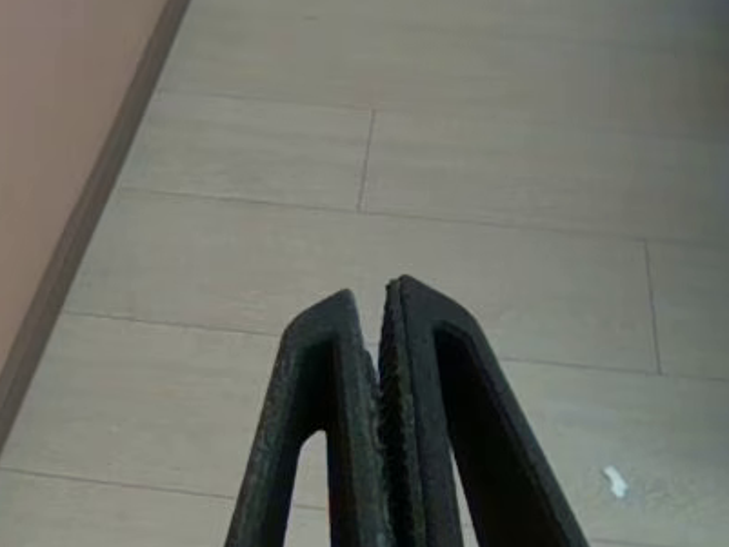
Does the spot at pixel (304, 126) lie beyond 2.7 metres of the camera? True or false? false
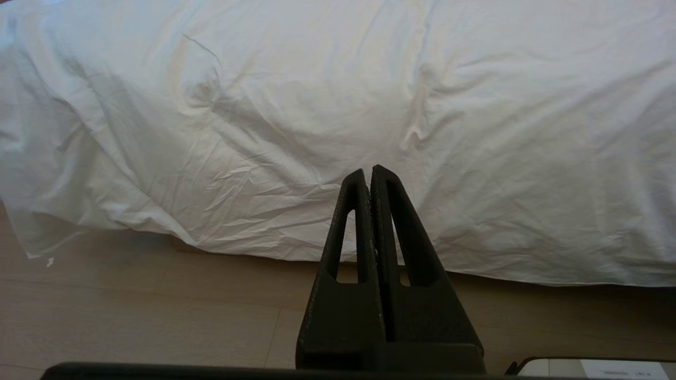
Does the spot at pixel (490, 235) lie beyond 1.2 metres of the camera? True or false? false
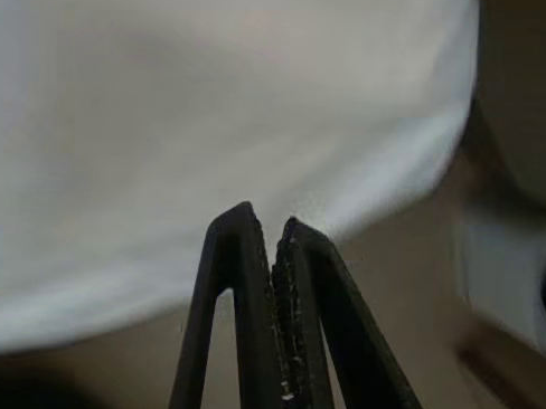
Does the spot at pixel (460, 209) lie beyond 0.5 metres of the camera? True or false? true
